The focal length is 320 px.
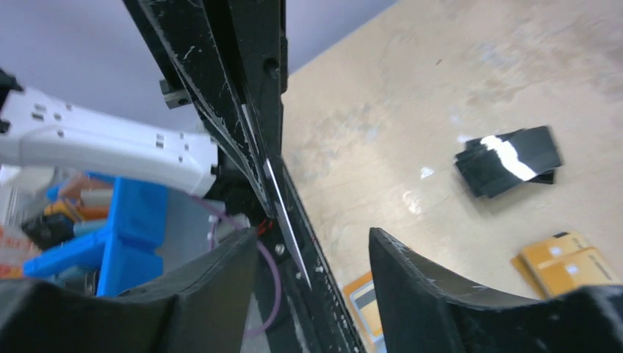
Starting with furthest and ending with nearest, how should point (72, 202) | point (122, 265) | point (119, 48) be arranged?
point (72, 202) > point (119, 48) > point (122, 265)

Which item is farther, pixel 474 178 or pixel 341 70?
pixel 341 70

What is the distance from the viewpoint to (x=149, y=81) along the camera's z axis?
23.15 inches

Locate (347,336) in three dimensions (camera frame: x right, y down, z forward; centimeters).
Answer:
(3.6, 19.0, 38.9)

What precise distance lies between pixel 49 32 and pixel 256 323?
1.727ft

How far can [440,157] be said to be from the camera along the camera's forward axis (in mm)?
439

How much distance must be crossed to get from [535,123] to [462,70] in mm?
134

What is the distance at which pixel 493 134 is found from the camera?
1.384 feet

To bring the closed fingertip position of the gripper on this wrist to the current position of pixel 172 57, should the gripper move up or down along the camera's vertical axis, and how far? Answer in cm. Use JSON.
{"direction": "up", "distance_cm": 8.0}

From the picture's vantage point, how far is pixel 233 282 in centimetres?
10.2

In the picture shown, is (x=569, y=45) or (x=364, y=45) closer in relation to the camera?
(x=569, y=45)

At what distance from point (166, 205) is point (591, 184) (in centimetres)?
65.8

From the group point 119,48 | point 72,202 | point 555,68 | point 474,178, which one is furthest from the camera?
point 72,202

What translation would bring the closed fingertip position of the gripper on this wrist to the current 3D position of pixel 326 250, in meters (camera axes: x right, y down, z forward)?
(0.015, 0.072, 0.304)

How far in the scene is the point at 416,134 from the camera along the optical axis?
46.9 cm

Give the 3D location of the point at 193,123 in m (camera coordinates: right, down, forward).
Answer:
(-0.269, -0.125, 0.691)

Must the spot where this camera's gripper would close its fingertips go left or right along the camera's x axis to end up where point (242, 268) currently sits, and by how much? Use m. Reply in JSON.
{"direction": "left", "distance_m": 0.025}

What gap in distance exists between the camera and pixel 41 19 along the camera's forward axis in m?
0.457

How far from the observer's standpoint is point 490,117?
43.3 cm

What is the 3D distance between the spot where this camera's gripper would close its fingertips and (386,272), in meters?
0.047

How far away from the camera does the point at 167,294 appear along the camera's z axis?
2.60 inches

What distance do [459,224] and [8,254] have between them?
2.656 feet

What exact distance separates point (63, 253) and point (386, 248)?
589mm

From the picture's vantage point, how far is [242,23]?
0.134 m

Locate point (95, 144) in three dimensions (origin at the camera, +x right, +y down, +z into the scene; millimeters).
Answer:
(-217, -36, 310)

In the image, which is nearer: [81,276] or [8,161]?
[8,161]

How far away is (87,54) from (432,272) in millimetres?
632
